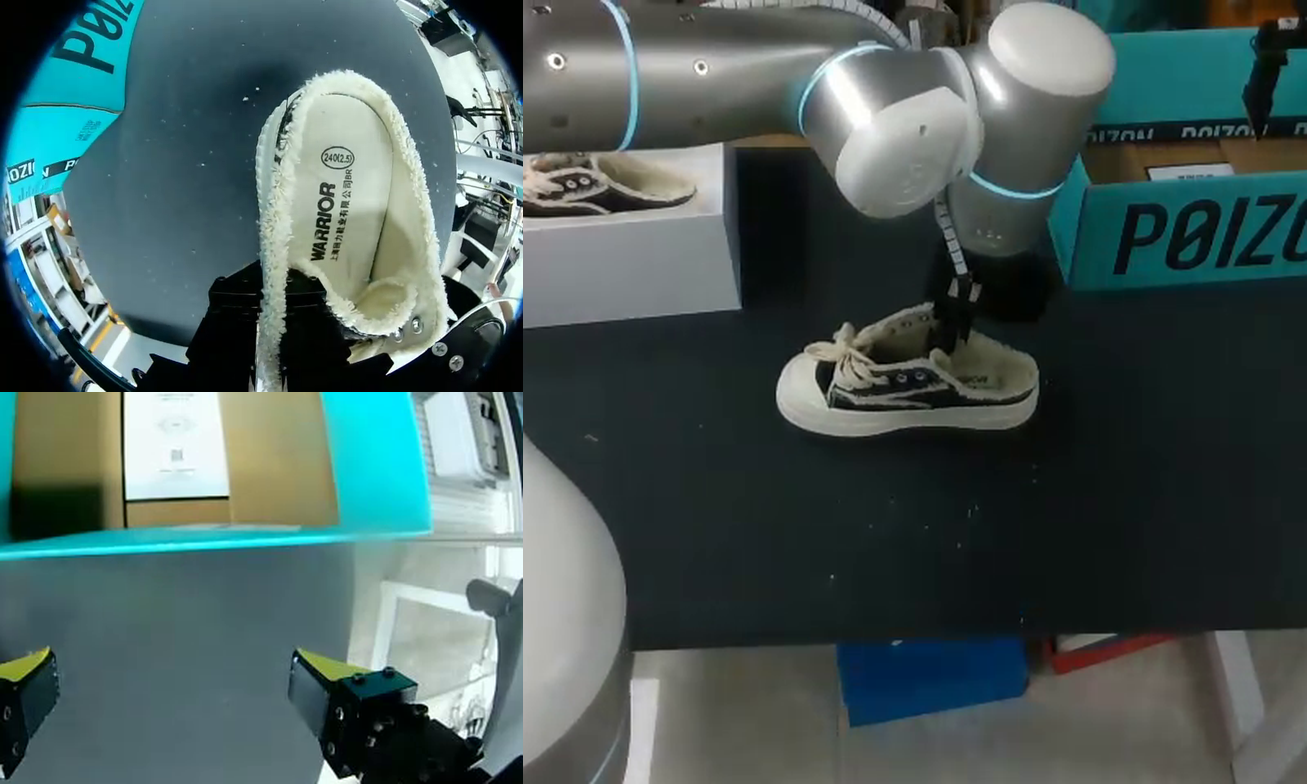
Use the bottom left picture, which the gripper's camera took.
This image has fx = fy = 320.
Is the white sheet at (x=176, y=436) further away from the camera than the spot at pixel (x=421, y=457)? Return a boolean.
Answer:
True
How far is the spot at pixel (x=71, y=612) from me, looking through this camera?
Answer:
31.1 cm.
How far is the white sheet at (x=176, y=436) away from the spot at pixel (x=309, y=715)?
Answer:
31.7 cm.
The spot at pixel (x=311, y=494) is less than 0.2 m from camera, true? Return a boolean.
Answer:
False
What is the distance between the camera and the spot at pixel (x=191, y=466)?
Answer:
32.5 cm.
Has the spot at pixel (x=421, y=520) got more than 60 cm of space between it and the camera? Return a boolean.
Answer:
False
